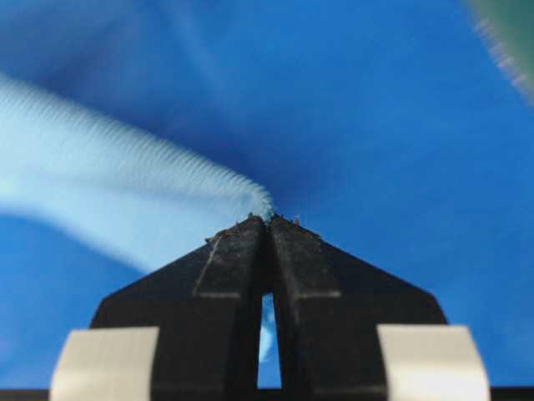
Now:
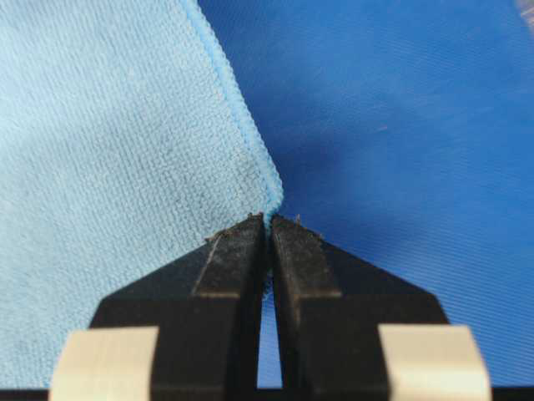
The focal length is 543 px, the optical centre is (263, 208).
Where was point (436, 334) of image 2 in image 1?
on the gripper
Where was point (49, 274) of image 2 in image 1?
hidden
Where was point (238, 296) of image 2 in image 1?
on the gripper
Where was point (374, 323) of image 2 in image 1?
on the gripper
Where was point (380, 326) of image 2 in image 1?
on the gripper
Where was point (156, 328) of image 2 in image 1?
on the gripper
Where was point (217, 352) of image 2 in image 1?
on the gripper
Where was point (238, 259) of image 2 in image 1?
on the gripper
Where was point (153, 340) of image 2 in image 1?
on the gripper
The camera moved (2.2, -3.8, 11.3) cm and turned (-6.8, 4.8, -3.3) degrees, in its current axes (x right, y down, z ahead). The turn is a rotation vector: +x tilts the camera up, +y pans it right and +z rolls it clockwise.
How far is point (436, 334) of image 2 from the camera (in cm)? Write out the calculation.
In image 1: it moves with the camera, so can't triangulate
Depth by eye ≈ 7.8 cm
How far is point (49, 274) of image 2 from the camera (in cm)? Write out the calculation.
In image 1: hidden, so can't triangulate
Depth by eye ≈ 18.4 cm
